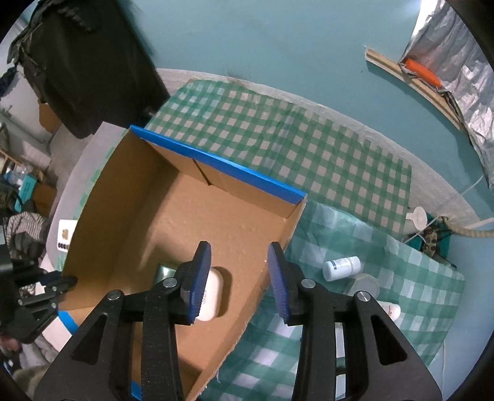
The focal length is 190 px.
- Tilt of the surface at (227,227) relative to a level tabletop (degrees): 5°
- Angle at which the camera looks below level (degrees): 77°
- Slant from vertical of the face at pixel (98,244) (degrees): 0°
